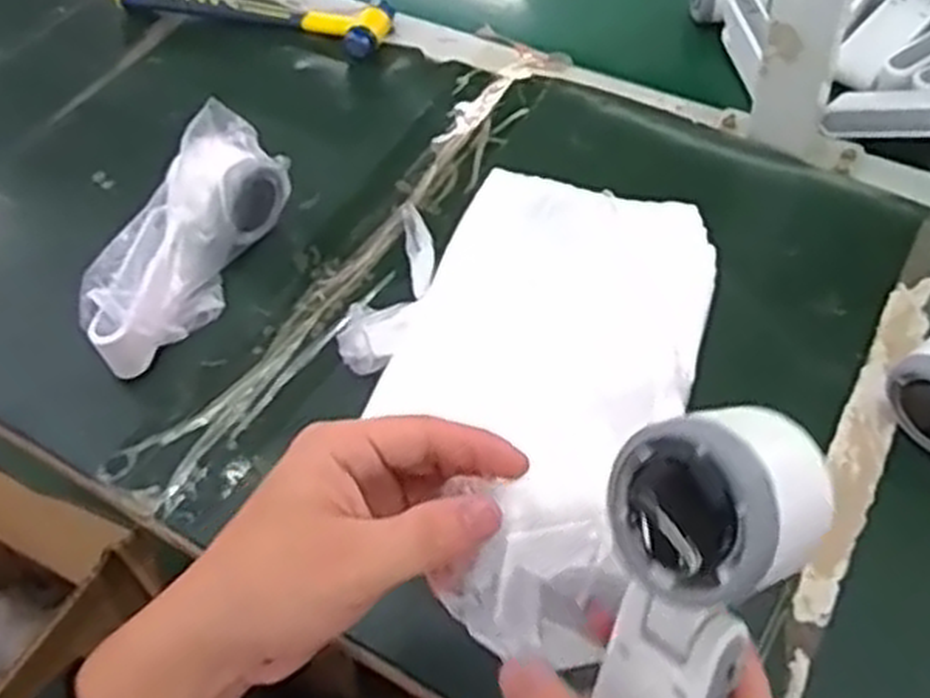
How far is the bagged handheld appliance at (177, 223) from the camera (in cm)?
58.5
